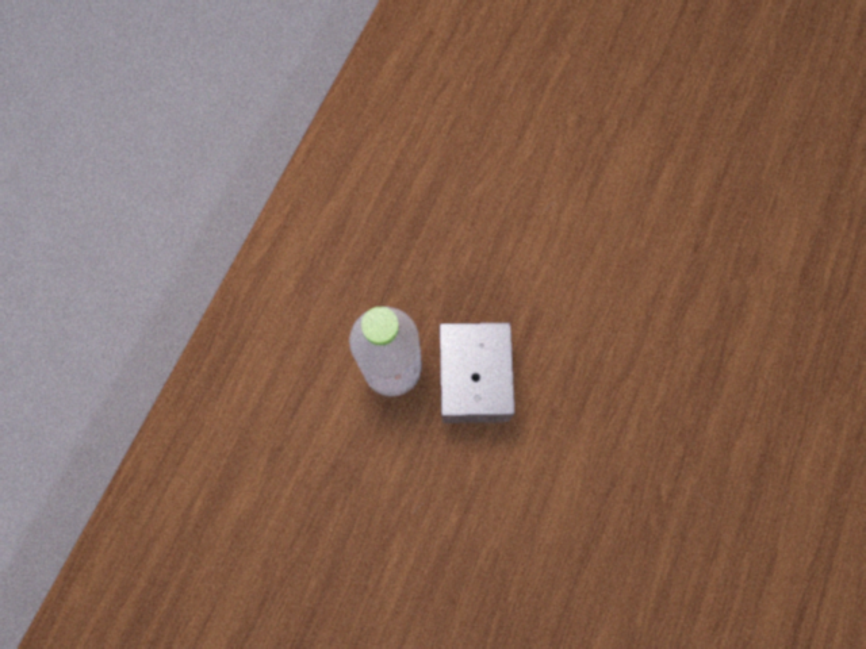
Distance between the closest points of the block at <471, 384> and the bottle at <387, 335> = 0.8 inches
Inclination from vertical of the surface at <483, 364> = 90°
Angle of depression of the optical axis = 74°
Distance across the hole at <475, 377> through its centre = 0.4 inches
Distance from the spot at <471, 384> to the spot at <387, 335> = 5.3 inches
